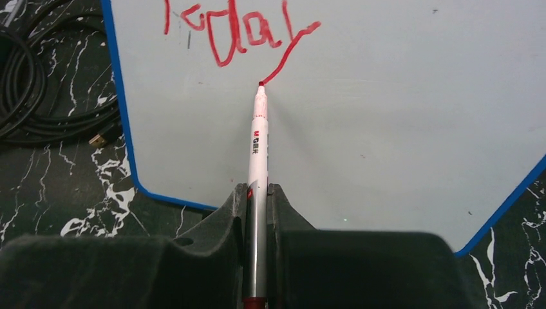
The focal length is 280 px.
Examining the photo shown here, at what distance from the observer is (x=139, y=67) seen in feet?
0.589

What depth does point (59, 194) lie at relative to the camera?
0.879 ft

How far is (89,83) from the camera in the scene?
1.003 ft

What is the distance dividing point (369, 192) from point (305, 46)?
0.121 metres

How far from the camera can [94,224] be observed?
0.262 meters

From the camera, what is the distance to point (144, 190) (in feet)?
0.809

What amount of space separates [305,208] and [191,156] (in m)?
0.102

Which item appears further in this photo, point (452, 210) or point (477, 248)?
point (477, 248)

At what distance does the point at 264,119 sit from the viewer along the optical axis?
0.531ft

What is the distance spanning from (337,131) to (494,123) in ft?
0.318

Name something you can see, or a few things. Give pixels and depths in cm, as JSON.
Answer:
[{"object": "whiteboard", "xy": [399, 129], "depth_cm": 18.4}, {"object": "marker", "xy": [259, 148], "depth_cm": 14.9}]

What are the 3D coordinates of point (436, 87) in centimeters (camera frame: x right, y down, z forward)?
(9.7, -4.2, 16.5)

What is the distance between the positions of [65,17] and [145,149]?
242mm

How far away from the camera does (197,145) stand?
0.210 m

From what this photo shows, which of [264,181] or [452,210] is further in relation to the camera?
[452,210]

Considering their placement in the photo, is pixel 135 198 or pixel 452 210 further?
pixel 135 198

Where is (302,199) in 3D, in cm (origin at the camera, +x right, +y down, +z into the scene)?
(2.4, 3.4, 22.8)

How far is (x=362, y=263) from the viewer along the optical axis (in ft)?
0.105
